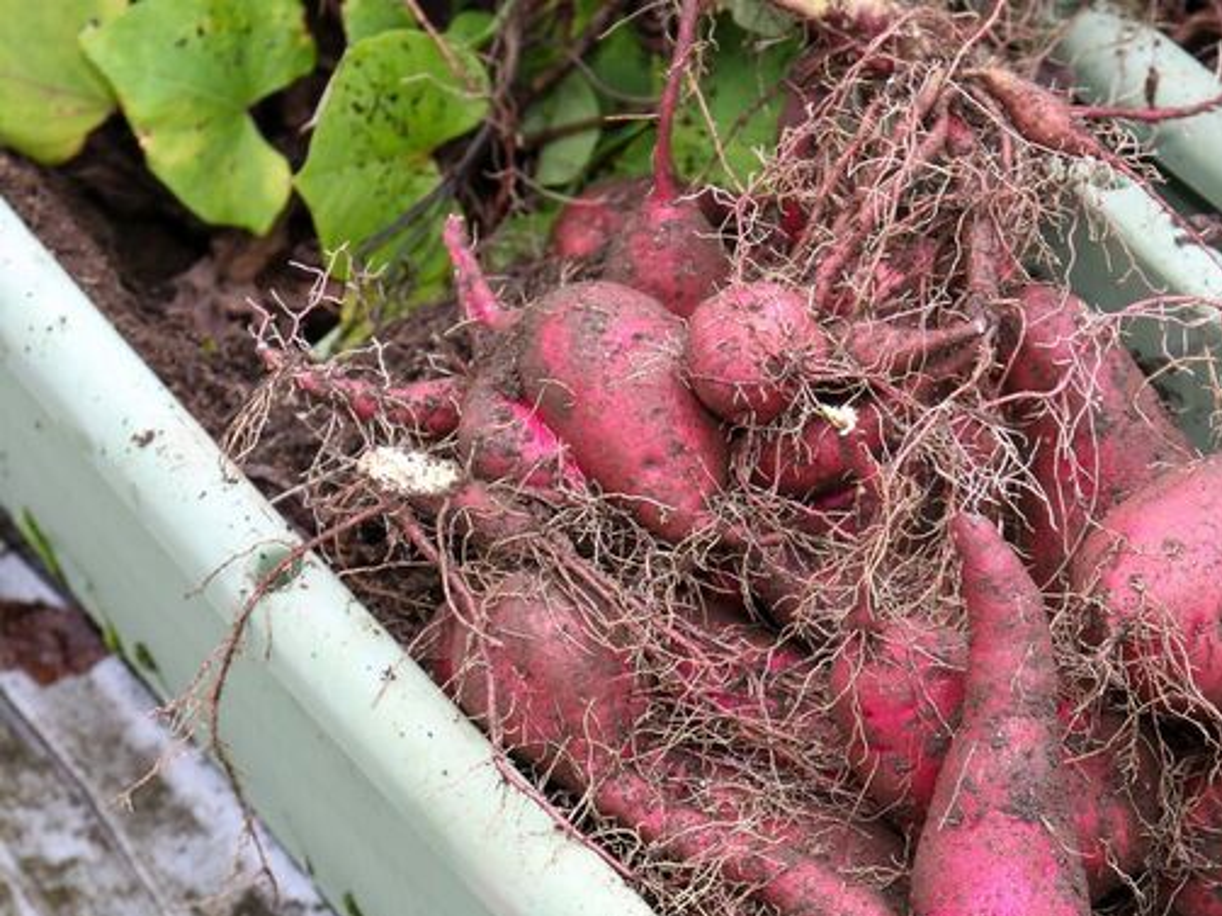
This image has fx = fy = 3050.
Prompt: Quick sanity check: the green leaf located at [387, 139] more than 300 cm out from the camera?
Response: No.

Prompt: what is distance of the sweet potato located at [1009, 846] to the camera
Answer in cm. No need to be exact.
Response: 93 cm.

Prompt: How far back from the lens is the surface at [586, 671], in cm? No need to be exact.
Response: 99 cm.

Prompt: How far does the camera sit from the surface at [1147, 771], in cm? No need to be exact.
Response: 99 cm.

Prompt: how far is the sweet potato located at [1009, 846] from the green leaf located at [387, 139] in real life
Answer in cm. No need to be exact.
Response: 43 cm.

Prompt: Determine whether the surface at [810, 380] is located at a distance greater than 220 cm from the camera.
Response: No.

Prompt: If I'm looking through this camera, how far away is the surface at [496, 856], in cm? No need to be exact.
Response: 94 cm.

